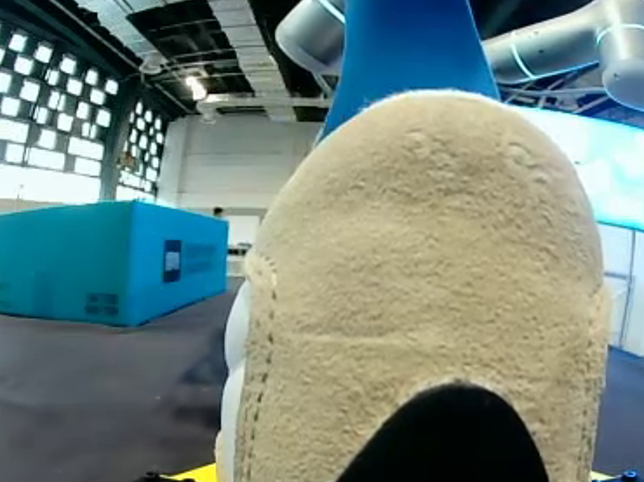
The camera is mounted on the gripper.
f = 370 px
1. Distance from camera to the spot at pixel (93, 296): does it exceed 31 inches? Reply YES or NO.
NO
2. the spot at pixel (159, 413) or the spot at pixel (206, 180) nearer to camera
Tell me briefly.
The spot at pixel (159, 413) is nearer.
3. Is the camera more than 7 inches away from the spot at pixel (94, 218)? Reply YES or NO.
YES
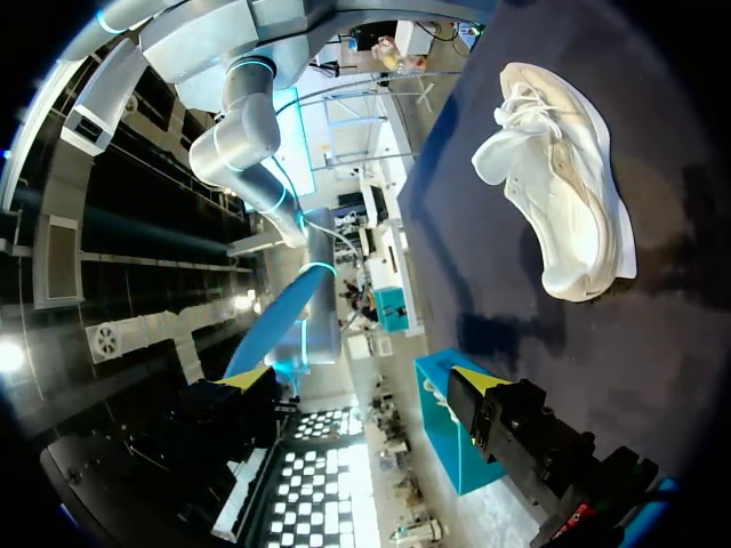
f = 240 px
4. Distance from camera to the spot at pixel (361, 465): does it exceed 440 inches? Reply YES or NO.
NO
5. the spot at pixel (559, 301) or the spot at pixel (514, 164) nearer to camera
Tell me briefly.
The spot at pixel (514, 164) is nearer.
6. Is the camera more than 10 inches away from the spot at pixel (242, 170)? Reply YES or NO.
YES
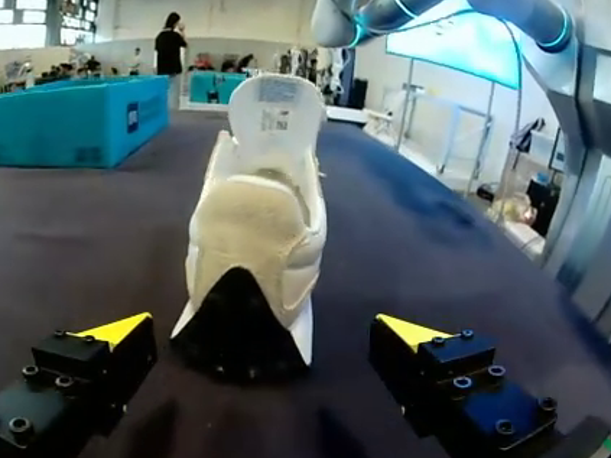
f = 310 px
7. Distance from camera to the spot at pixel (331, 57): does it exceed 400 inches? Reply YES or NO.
NO
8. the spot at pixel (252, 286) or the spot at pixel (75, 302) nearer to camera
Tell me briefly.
The spot at pixel (252, 286) is nearer.
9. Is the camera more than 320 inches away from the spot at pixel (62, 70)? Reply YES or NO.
NO
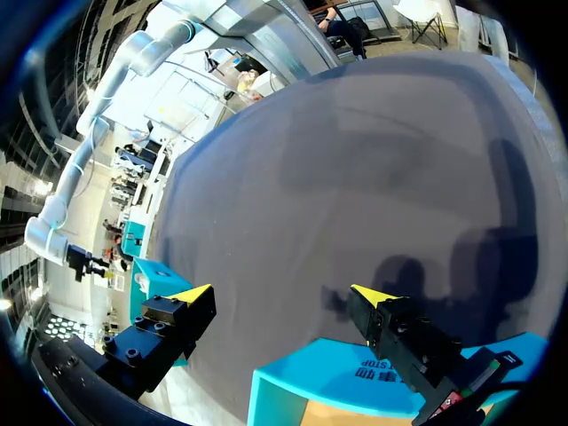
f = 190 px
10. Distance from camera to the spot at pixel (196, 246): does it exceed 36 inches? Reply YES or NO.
NO
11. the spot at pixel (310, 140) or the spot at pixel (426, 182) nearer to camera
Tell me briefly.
The spot at pixel (426, 182) is nearer.
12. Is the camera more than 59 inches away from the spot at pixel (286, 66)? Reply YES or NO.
NO
